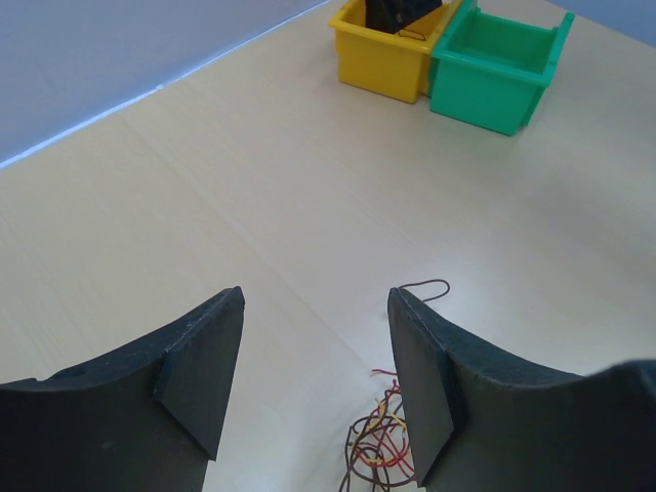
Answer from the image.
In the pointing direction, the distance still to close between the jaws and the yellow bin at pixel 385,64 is thirty-seven centimetres.
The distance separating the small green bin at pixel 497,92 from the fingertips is thirty-six centimetres.
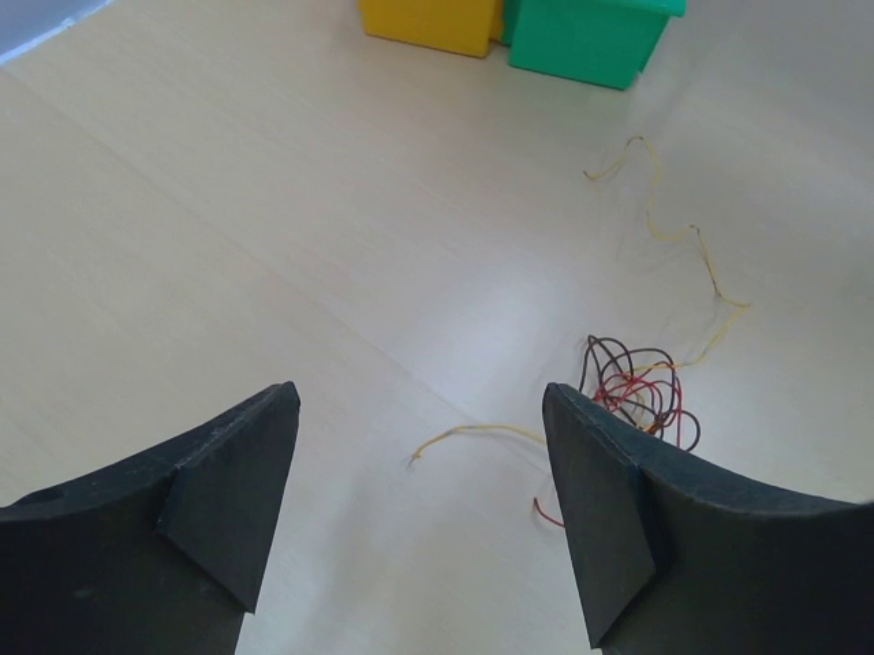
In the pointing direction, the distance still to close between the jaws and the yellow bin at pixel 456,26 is thirty-five centimetres.
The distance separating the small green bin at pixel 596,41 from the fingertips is thirty-eight centimetres.
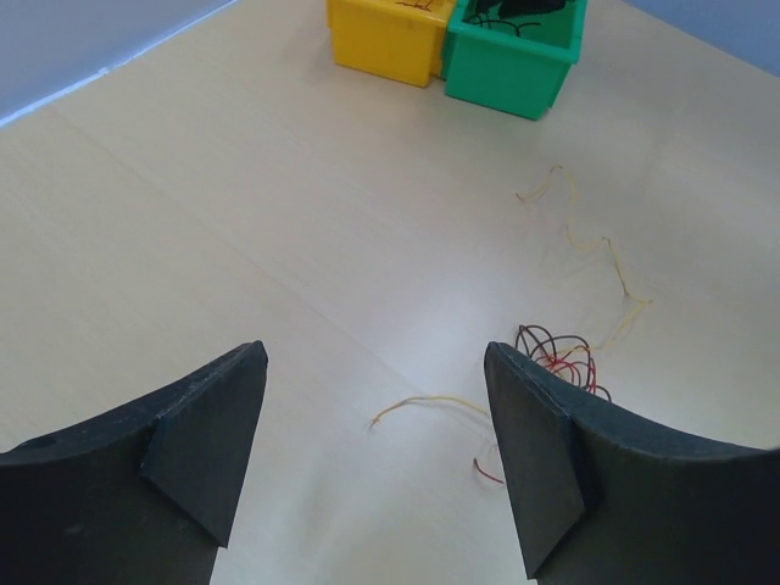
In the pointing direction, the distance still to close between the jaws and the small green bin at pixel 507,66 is thirty-six centimetres.
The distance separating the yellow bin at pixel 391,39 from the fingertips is forty centimetres.
